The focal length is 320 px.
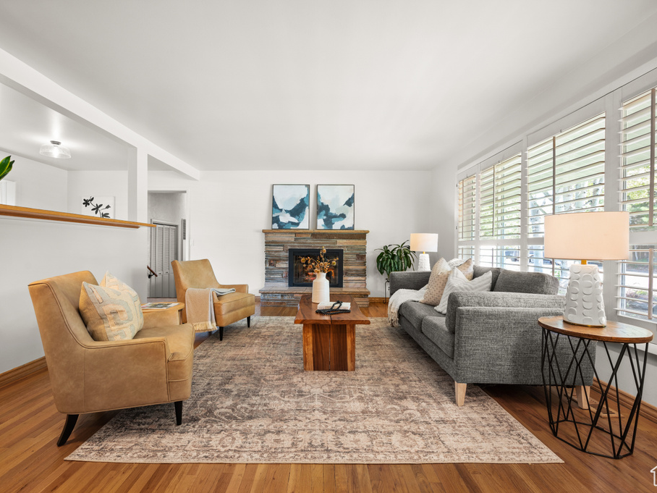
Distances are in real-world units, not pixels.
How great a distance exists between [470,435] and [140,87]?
12.6 feet

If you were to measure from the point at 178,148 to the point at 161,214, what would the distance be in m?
2.87

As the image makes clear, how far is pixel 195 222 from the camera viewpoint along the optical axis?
21.0 ft

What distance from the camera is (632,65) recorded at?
2.37 m

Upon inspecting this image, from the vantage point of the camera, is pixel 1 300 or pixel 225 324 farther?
pixel 225 324

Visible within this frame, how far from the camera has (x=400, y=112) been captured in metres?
3.73

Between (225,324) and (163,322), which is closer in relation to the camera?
(163,322)

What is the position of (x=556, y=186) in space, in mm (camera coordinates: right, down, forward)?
(2041, -541, 3042)

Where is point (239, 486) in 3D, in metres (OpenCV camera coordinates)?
(-0.39, 1.06, 1.41)

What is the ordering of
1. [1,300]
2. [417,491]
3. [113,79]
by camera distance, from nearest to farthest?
[417,491]
[1,300]
[113,79]

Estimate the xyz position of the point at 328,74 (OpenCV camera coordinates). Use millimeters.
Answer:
(-10, -1506, 2857)

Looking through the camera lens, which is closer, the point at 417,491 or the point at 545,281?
the point at 417,491

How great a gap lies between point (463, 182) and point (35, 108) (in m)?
5.63

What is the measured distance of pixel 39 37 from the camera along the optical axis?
2276 mm

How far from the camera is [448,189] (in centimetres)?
566

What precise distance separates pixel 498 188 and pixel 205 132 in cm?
383

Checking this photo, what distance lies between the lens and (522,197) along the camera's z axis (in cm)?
358

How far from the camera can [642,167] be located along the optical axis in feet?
7.45

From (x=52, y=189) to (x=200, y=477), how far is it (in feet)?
22.3

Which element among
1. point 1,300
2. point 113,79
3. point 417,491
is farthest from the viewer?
point 113,79

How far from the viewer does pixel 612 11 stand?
7.14ft

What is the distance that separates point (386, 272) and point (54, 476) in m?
5.39

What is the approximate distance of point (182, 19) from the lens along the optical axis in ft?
6.95
